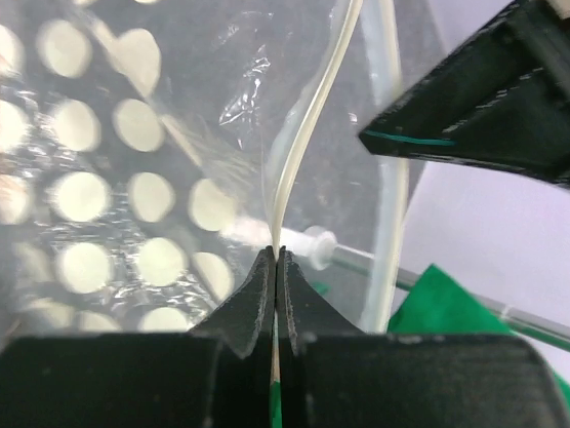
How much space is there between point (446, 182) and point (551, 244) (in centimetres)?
20.7

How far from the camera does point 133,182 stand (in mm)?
347

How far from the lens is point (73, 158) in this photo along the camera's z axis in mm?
308

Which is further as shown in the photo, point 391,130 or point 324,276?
point 324,276

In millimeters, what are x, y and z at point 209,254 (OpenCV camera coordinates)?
(-79, 42, 424)

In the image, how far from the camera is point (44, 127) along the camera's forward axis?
0.947ft

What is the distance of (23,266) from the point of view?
0.306 metres

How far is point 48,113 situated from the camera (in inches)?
11.33

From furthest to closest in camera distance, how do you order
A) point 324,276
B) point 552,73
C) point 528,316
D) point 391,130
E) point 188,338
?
point 324,276
point 528,316
point 391,130
point 552,73
point 188,338

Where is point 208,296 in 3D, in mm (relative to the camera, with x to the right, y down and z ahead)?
(-82, 88, 434)

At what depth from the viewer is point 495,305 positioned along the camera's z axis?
39.4 cm

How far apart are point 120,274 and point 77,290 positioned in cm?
3.7

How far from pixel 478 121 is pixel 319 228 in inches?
15.66

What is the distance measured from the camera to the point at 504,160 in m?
0.163

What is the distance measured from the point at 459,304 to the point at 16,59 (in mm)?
339

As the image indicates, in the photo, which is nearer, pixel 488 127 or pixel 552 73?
pixel 552 73

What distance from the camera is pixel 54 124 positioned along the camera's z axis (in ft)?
0.959

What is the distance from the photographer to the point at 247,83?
1.351 feet

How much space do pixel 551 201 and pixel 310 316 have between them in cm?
71.8

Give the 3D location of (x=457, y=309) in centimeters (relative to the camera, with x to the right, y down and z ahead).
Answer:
(11.2, 6.2, 26.2)

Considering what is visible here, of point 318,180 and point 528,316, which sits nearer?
point 528,316

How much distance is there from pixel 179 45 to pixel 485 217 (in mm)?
589

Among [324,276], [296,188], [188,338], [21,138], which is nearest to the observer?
[188,338]
